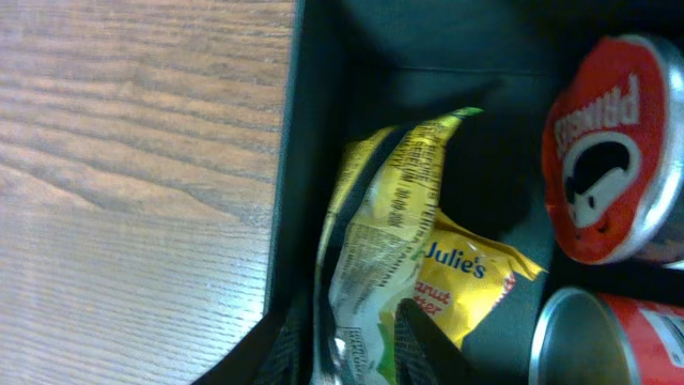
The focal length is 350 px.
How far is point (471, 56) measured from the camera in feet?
0.45

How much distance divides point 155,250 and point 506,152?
0.18m

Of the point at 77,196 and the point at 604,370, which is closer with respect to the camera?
the point at 604,370

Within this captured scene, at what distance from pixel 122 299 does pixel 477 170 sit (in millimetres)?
195

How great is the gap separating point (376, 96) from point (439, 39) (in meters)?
0.04

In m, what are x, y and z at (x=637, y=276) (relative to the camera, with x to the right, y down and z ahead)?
(0.115, 0.033, 0.136)

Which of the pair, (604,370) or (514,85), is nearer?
(604,370)

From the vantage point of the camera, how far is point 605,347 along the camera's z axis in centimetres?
9.9

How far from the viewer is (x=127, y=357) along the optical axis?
18.7 centimetres

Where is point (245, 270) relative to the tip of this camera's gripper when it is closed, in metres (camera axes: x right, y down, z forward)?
(-0.049, 0.005, 0.079)

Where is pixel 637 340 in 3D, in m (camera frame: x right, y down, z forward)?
(0.078, 0.040, 0.092)

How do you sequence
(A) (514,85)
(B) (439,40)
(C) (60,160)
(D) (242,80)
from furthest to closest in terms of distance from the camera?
1. (C) (60,160)
2. (D) (242,80)
3. (A) (514,85)
4. (B) (439,40)

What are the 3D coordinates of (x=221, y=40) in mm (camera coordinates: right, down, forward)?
(-63, -78, 176)

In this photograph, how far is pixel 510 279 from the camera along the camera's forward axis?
0.13 metres

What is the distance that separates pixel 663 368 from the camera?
87 mm

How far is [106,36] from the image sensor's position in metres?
0.19

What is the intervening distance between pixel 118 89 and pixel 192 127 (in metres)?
0.05

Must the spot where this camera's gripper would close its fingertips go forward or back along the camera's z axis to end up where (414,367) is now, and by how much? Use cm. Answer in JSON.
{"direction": "back", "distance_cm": 2.2}

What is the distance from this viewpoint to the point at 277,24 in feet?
0.56

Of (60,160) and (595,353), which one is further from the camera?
(60,160)

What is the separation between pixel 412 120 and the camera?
0.15m

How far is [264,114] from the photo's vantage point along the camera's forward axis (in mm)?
172

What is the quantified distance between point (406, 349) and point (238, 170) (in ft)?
0.41

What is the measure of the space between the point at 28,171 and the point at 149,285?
101 mm

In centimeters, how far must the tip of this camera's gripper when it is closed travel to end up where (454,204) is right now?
8.1

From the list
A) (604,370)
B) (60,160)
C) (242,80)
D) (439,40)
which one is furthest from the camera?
(60,160)

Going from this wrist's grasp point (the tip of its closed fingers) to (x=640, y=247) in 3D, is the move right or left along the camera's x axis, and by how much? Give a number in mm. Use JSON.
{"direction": "right", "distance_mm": 79}
